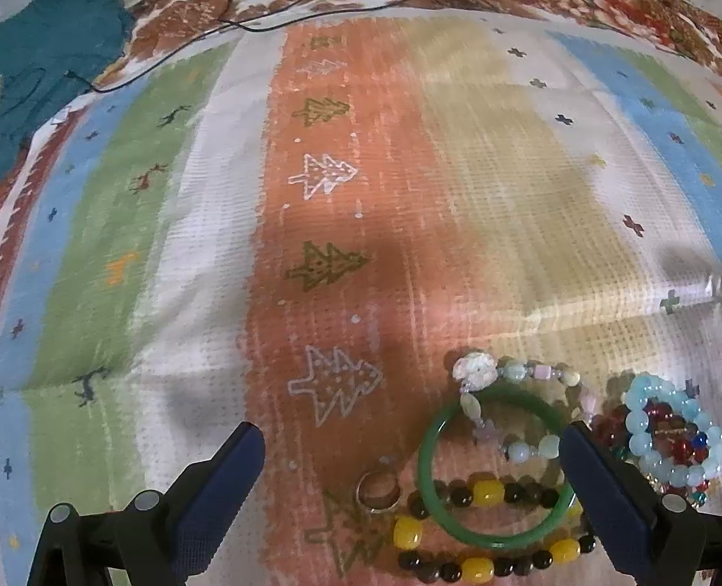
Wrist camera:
- Nearer to camera: pixel (628, 83), or pixel (292, 399)?
- pixel (292, 399)
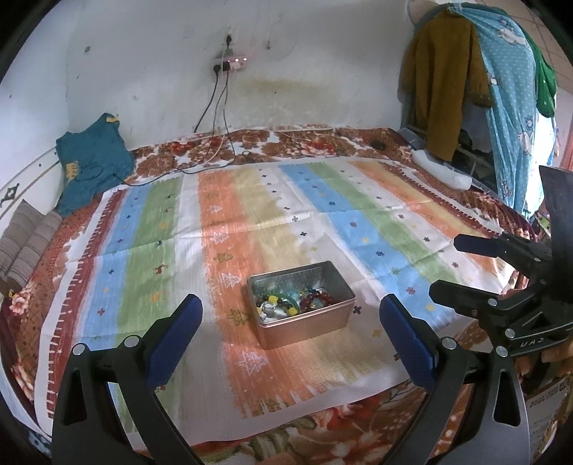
- Nearer to camera: pixel (302, 139), or pixel (213, 395)?
- pixel (213, 395)
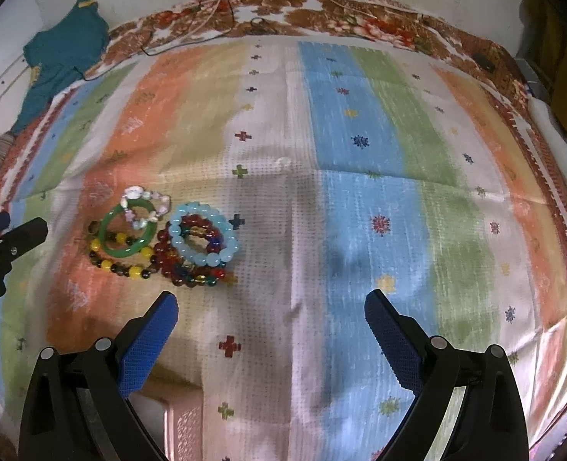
- Nearer to camera: pixel (412, 116), or pixel (138, 160)?
- pixel (138, 160)
